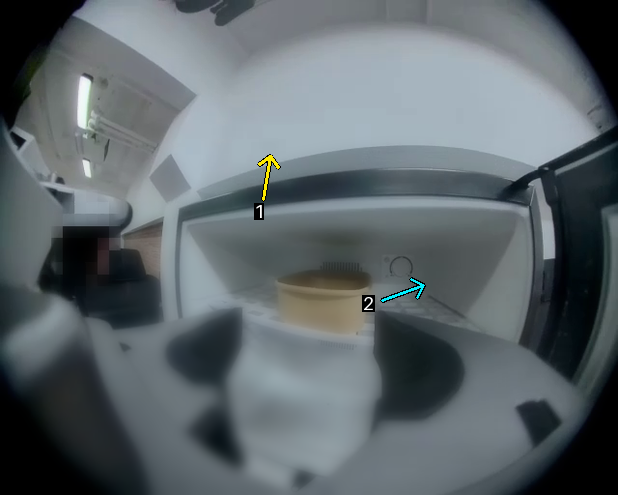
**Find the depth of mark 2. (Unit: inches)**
9.6

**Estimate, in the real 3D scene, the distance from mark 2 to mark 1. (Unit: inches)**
23.3

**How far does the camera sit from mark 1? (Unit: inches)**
18.6

